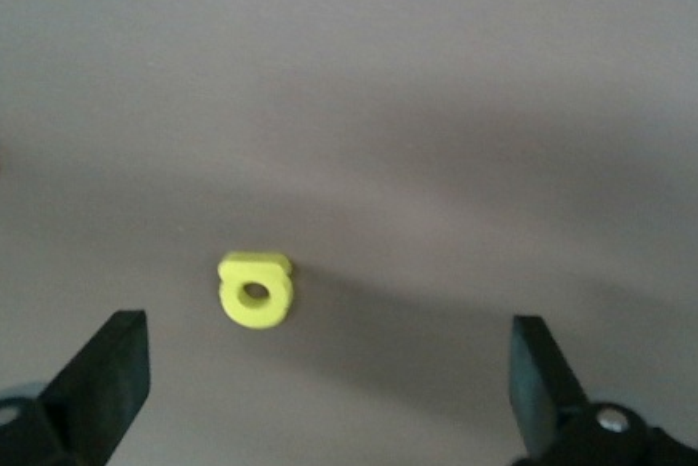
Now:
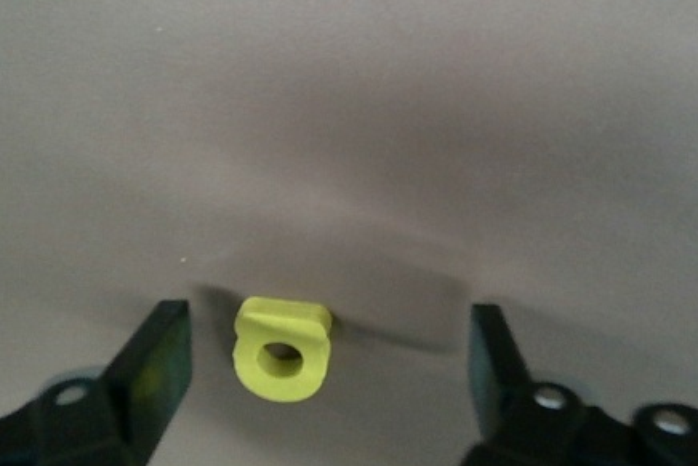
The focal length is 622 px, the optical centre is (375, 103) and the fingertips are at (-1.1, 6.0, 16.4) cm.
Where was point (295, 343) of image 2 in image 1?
[265, 283]
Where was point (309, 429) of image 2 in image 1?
[282, 349]
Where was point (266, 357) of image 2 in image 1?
[244, 294]
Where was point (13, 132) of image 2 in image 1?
[58, 146]
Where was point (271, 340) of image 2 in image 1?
[247, 281]
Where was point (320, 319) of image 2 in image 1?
[282, 264]
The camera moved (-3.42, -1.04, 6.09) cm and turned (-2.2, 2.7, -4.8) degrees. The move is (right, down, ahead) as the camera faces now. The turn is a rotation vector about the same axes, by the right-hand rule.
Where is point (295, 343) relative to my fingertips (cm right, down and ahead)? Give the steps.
Match in image 1: (265, 283)
Lens distortion: small
Without the rotation = (265, 283) rotated by (2.2, -2.7, 4.8) degrees = (222, 248)
Disparity in y = 248 - 343 = -95 px
Pixels from centre = 248 - 103 = 145 px
Depth = (focal length · move down - pixels from centre · move ahead) / disparity = (622 · (-1.04) - 145 · 6.09) / (-95) = (-646.88 - 883.05) / (-95) = -1529.93 / (-95) = 16.1 cm
Right of the camera = (x - centre x) · depth / focal length = (295 - 375) · 16.1 / 622 = -2.1 cm
Down from the camera = (y - centre y) · depth / focal length = (343 - 103) · 16.1 / 622 = 6.2 cm
From the fingertips = (right, down, depth) - fingertips = (-2.1, 6.2, 16.1) - (-1.1, 6.0, 16.4) = (-1.0, 0.2, -0.3) cm
Between the fingers? yes
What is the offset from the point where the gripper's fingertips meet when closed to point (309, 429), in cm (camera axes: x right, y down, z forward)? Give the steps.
Match in image 1: (282, 349)
Lens distortion: small
Without the rotation = (282, 349) rotated by (2.2, -2.7, 4.8) degrees = (234, 314)
Disparity in y = 314 - 429 = -115 px
Pixels from centre = 314 - 103 = 211 px
Depth = (focal length · move down - pixels from centre · move ahead) / disparity = (622 · (-1.04) - 211 · 6.09) / (-115) = (-646.88 - 1284.99) / (-115) = -1931.87 / (-115) = 16.8 cm
Right of the camera = (x - centre x) · depth / focal length = (309 - 375) · 16.8 / 622 = -1.8 cm
Down from the camera = (y - centre y) · depth / focal length = (429 - 103) · 16.8 / 622 = 8.8 cm
From the fingertips = (right, down, depth) - fingertips = (-1.8, 8.8, 16.8) - (-1.1, 6.0, 16.4) = (-0.7, 2.8, 0.4) cm
Between the fingers? no
